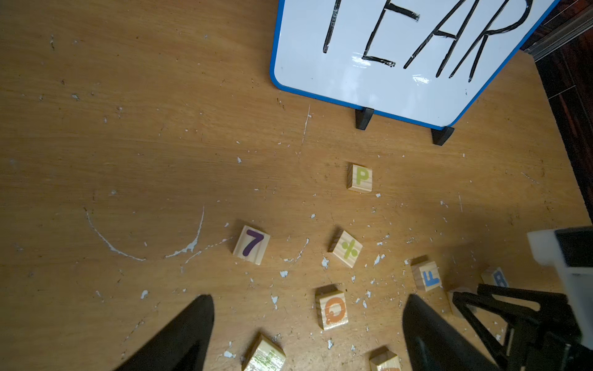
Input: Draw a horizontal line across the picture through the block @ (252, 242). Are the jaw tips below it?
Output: yes
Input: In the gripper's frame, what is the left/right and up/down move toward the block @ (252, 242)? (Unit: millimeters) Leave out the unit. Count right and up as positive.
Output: (-49, -56)
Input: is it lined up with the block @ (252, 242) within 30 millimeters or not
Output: no
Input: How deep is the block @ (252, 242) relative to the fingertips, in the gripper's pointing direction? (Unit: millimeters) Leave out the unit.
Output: 103
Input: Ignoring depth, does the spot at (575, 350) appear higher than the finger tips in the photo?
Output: no
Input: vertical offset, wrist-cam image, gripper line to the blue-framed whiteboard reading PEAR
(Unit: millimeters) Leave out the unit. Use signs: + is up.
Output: 104
